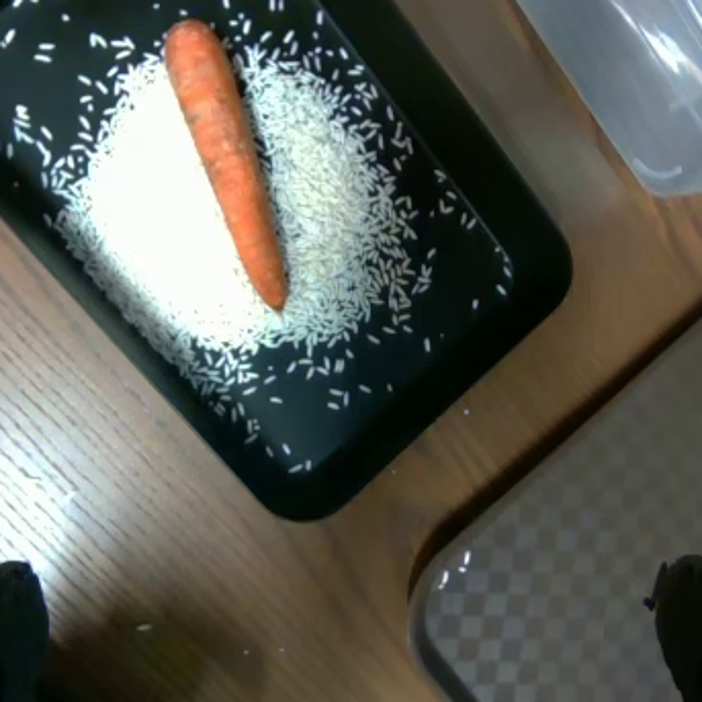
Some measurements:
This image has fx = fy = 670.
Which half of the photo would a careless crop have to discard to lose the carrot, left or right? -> left
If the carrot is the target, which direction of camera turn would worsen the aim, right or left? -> right
